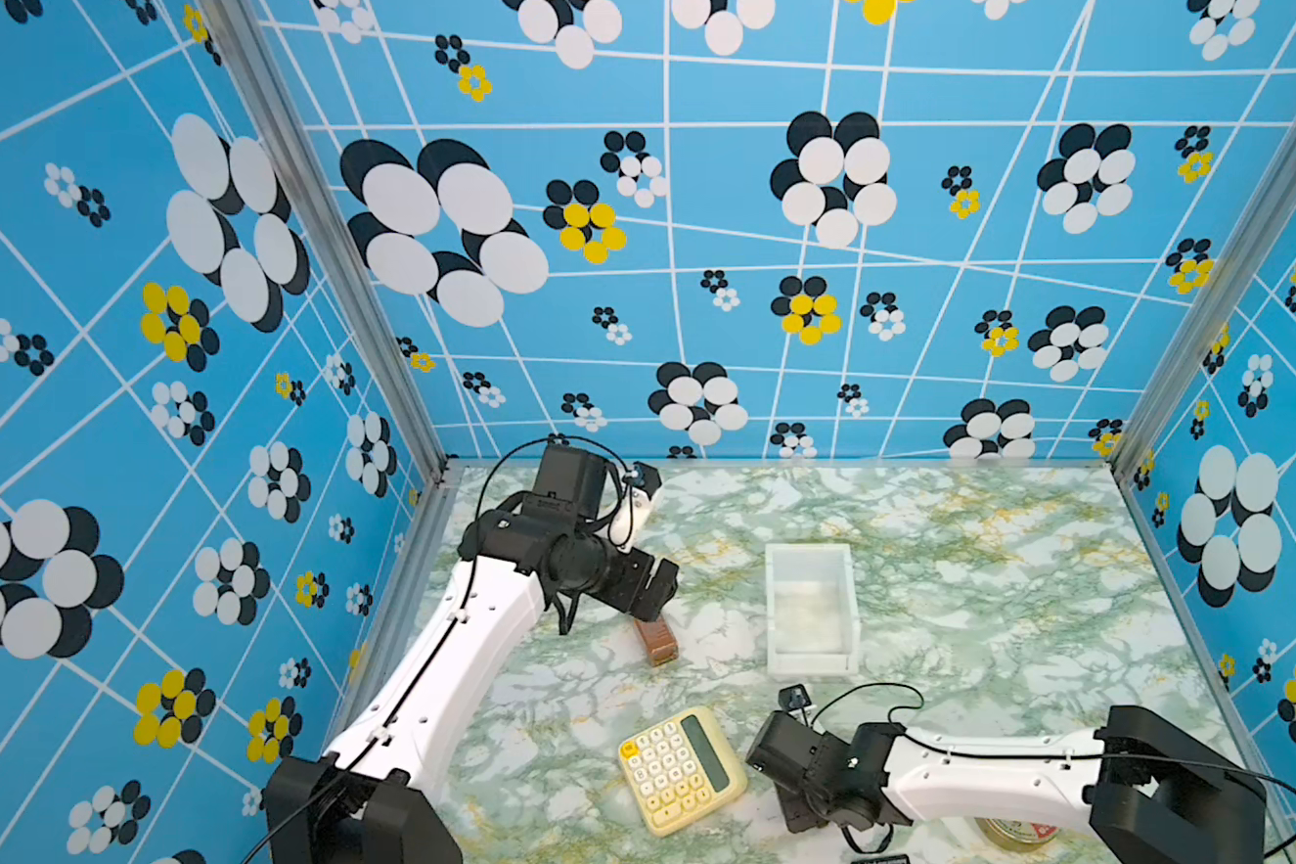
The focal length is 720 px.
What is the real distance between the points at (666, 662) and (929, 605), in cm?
39.0
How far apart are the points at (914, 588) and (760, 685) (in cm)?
28.0
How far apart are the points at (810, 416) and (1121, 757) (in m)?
0.805
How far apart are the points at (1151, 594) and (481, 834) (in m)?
0.968
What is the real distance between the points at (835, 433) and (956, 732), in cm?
53.0
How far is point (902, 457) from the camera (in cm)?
126.3
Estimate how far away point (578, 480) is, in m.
0.637
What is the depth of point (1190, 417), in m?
1.089
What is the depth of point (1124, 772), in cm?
49.4
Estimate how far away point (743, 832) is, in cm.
84.9
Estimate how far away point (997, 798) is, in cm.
53.3
